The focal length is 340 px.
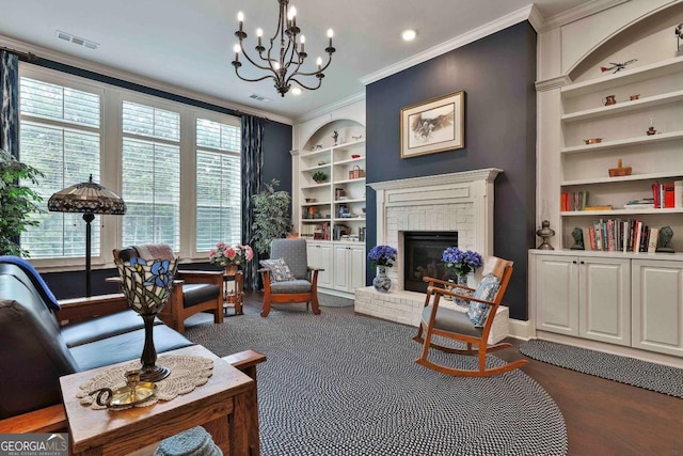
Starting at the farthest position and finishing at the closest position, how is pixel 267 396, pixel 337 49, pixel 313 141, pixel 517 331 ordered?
pixel 313 141, pixel 337 49, pixel 517 331, pixel 267 396

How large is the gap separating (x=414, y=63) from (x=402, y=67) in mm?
185

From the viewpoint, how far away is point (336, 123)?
623cm

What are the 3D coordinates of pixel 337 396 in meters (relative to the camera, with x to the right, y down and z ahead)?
(-0.02, 1.11, 2.24)

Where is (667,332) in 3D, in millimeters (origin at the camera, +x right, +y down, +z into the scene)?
(2631, 844, 2734)

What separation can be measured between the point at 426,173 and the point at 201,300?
9.97 ft

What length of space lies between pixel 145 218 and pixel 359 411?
4293 mm

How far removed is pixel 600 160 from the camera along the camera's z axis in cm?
344

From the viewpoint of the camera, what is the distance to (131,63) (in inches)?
175

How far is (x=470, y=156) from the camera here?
3.86 meters

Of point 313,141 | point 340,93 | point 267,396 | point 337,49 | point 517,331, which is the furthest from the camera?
point 313,141

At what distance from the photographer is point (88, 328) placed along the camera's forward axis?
214 centimetres

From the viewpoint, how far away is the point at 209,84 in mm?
5102

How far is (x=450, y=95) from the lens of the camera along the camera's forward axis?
13.0ft

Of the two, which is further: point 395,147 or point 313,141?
point 313,141

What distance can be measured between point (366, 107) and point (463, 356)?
3.60 metres

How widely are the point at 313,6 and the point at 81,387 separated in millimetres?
3510

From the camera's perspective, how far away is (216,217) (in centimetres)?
570

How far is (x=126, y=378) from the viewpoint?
111 centimetres

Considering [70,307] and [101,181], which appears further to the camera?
[101,181]

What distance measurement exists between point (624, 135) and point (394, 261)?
270cm

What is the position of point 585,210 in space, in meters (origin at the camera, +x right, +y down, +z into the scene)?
(2.37, -0.17, 3.30)

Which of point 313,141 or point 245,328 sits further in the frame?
point 313,141
